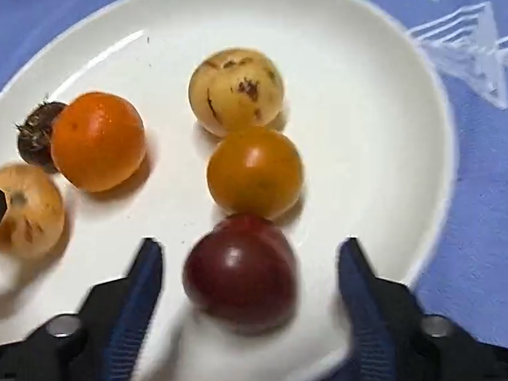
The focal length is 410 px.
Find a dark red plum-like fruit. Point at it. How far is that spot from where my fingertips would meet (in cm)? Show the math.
Where the fingertips would meet: pixel (252, 259), depth ~ 12.9 cm
Dark red plum-like fruit: pixel (243, 274), depth ~ 12.1 cm
Ahead = object depth - fingertip depth = 12.1 - 12.9 = -0.8 cm
Right of the fingertips ~ -0.3 cm
Down from the fingertips ~ 0.3 cm
Straight-line distance = sqrt(ahead**2 + right**2 + down**2) = sqrt((-0.8)**2 + (-0.3)**2 + 0.3**2) = 0.9 cm
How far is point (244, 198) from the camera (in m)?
0.15
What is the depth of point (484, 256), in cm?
14.6
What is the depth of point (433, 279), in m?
0.15
